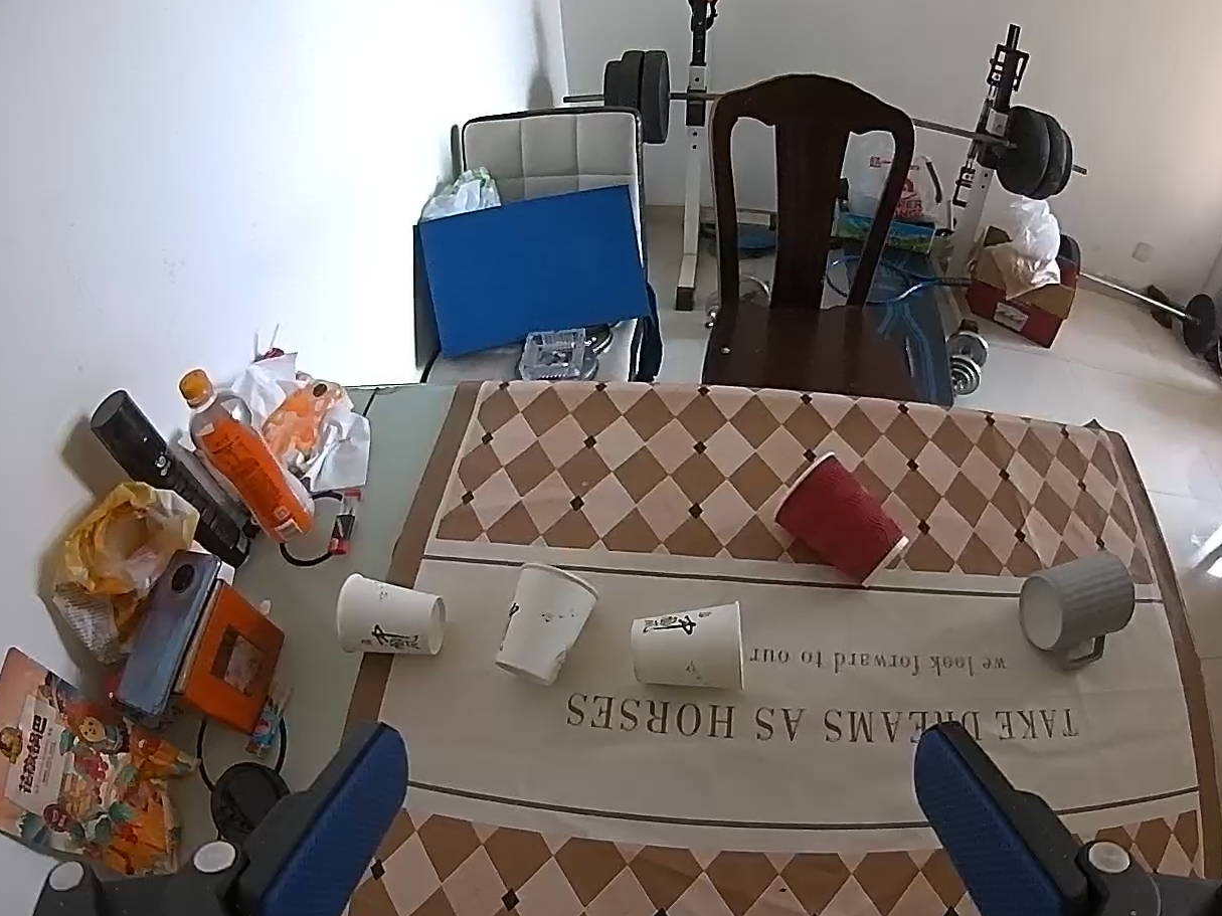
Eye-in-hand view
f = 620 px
<question>In this frame rotated by 180 degrees, is the red ribbed paper cup to the left or right of the orange bottle at 219,427?
Options: left | right</question>
<answer>left</answer>
<question>Which direction, right or left, would the orange bottle at 219,427 need to go to end up on the other side of the red ribbed paper cup as seen by the camera?
Options: right | left</question>
<answer>right</answer>
